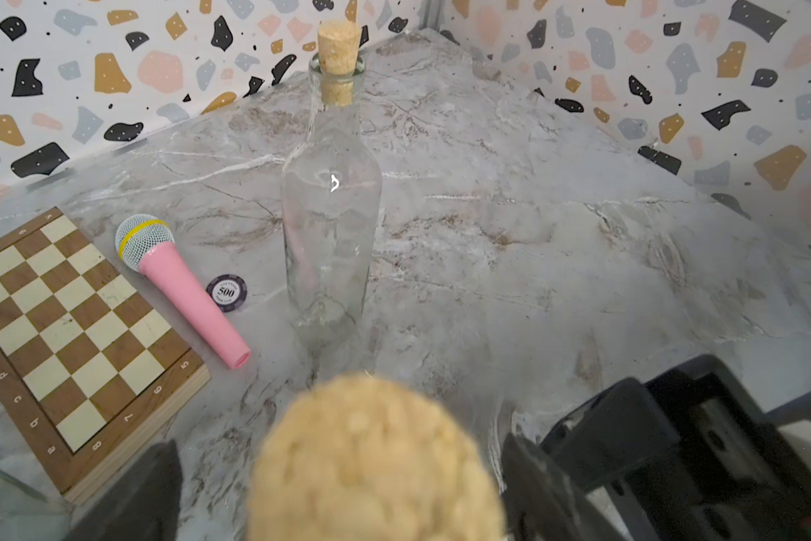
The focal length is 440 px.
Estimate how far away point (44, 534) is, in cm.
30.7
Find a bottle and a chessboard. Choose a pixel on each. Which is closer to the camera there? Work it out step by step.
Bottle: at (330, 179), depth ≈ 26.5 cm
Chessboard: at (88, 368), depth ≈ 35.0 cm
Compare the depths: 26.5 < 35.0
Closer to the camera: bottle
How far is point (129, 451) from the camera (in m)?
0.334
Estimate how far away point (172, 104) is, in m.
0.603
